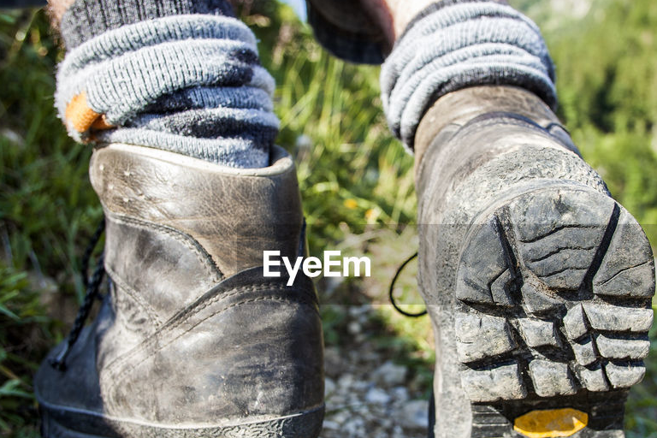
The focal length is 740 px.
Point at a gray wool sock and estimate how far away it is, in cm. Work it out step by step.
Position in the image: (165, 73)
Edge pixels: (62, 26), (279, 125)
Apparent span = √((279 − 62)² + (125 − 26)²) = 239 px
Actual span ≈ 11.5 cm
Distance from the camera = focal length × actual span ÷ apparent span = 740 × 11.5 ÷ 239 = 35.6 cm
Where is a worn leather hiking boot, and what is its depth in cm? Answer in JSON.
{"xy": [524, 327], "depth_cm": 32.9}
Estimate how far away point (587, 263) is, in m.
0.32
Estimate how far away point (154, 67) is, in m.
0.35
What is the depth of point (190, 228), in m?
0.36
